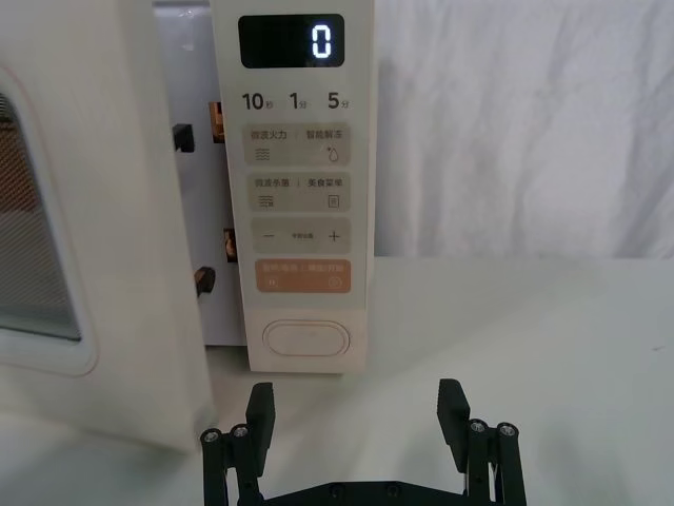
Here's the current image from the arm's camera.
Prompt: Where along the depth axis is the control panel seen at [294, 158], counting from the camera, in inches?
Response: 9.0

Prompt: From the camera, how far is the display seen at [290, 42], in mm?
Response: 207

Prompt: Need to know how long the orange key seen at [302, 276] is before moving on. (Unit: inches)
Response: 2.3

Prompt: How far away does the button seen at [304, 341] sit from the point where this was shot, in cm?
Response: 27.6

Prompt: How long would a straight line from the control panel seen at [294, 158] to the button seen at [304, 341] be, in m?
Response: 0.120

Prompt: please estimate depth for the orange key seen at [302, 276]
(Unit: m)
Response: 0.257

